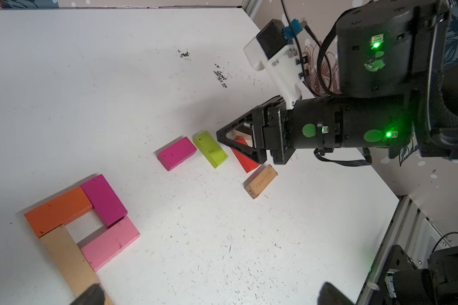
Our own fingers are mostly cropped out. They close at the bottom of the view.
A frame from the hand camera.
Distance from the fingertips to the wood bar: 21.1 centimeters.
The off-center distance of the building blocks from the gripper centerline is 13.3 centimeters to the left.
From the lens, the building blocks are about 27.1 centimeters away.
